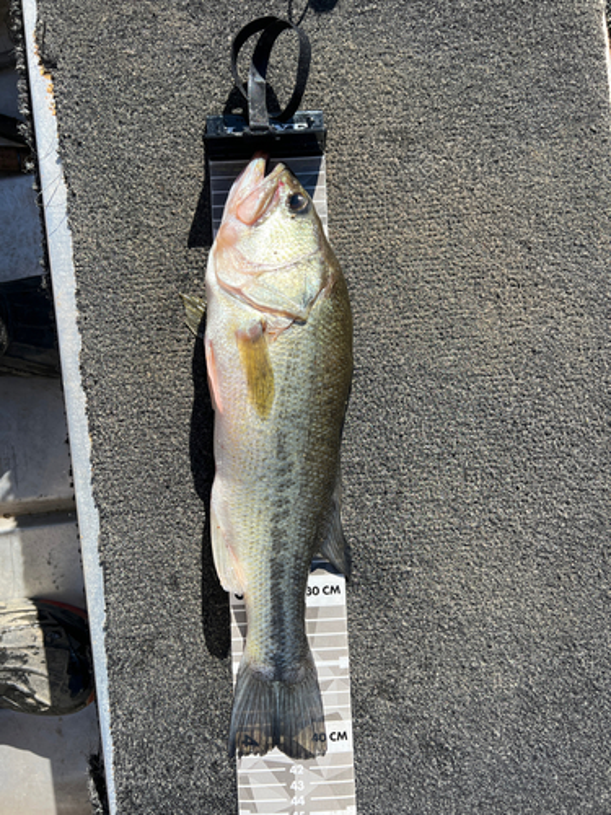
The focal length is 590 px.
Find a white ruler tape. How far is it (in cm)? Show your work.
Position in the image: (323, 626)
Opposite edges: (274, 162), (313, 812)
Size in the image = √((313 − 274)² + (812 − 162)²) = 651 px
Physical size ≈ 49.5 cm
Depth = focal length × physical size / size in the image = 590 × 49.5 / 651 = 44.9 cm
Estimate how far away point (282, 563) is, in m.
0.390
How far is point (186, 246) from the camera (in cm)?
45.6
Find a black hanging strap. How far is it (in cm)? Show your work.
Position in the image: (261, 69)
Opposite edges: (266, 129), (271, 17)
Size in the image = √((271 − 266)² + (129 − 17)²) = 112 px
Physical size ≈ 7.7 cm
Depth = focal length × physical size / size in the image = 590 × 7.7 / 112 = 40.6 cm
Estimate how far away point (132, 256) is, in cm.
45.6
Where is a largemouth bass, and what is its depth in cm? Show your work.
Position in the image: (274, 442)
Opposite edges: (259, 158), (289, 755)
Size in the image = √((289 − 259)² + (755 − 158)²) = 598 px
Physical size ≈ 38.1 cm
Depth = focal length × physical size / size in the image = 590 × 38.1 / 598 = 37.6 cm
